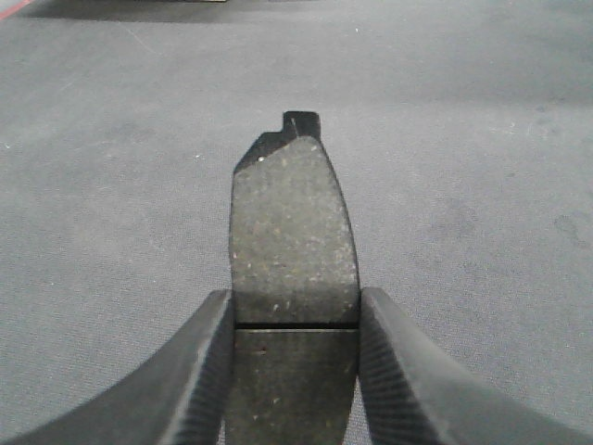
Compare the depth of the surface at column 322, row 349 and the surface at column 342, row 149; which is closer to the camera?
Answer:
The surface at column 322, row 349.
If I'm looking through this camera, how far away is the surface at column 518, row 158?
Answer:
Roughly 20.4 inches.
In the actual world, the surface at column 342, row 149 is how far from the surface at column 485, row 312?
Answer:
Roughly 10.1 inches.
Give the depth of the surface at column 485, row 312 relative to the camera.
Answer:
Roughly 14.8 inches.
Tell me the depth offset from the surface at column 542, row 401 to the surface at column 425, row 96.
Answer:
Roughly 12.2 inches.
